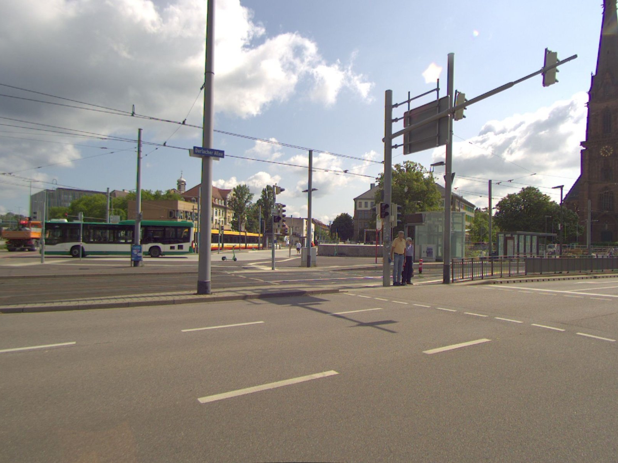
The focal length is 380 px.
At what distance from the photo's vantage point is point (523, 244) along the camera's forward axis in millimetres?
39311

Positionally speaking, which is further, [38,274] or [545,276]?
[545,276]

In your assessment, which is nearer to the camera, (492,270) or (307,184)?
(492,270)

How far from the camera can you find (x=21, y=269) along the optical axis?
1674 centimetres

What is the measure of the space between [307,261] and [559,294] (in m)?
15.3

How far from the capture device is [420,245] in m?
32.7

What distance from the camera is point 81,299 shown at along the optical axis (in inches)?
339

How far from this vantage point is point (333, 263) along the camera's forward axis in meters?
24.8

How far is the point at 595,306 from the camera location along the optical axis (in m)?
8.88

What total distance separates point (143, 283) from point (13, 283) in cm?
406

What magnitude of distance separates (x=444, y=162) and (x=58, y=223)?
29988 mm

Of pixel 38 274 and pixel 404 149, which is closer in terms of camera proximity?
pixel 404 149

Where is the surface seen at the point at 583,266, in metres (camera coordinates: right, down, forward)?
(16.01, 1.95, 22.47)

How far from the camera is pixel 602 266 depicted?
24.6m

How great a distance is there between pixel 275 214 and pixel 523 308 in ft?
50.0

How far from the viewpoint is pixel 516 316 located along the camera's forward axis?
740 cm

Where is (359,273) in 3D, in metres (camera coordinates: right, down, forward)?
(2.54, 2.03, 19.19)

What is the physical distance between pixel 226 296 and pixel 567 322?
7.38 meters

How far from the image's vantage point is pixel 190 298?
370 inches

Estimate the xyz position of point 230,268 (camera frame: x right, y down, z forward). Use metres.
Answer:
(-4.12, 1.87, 19.71)

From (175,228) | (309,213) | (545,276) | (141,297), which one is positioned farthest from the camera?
(175,228)

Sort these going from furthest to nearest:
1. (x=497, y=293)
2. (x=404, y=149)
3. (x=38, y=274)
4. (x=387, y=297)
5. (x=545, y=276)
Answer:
(x=545, y=276), (x=38, y=274), (x=404, y=149), (x=497, y=293), (x=387, y=297)

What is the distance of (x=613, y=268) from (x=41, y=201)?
3611 centimetres
